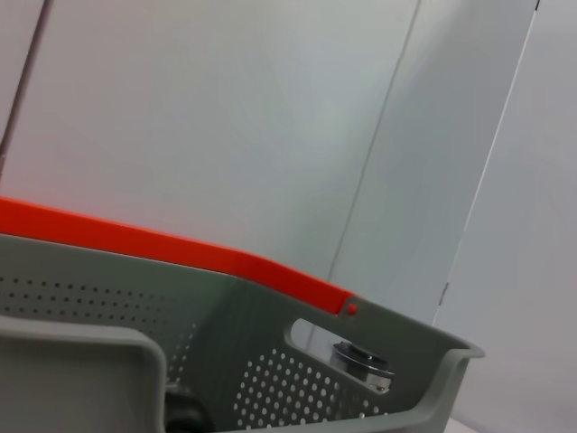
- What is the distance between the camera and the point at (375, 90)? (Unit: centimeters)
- 66.2 cm.
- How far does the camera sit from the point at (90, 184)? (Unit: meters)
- 0.421 m.
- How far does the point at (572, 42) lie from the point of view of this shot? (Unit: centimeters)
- 92.8 cm.
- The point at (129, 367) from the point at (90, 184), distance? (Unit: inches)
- 11.2 in.
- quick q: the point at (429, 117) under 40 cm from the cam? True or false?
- False.
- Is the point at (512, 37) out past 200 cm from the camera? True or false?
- False.
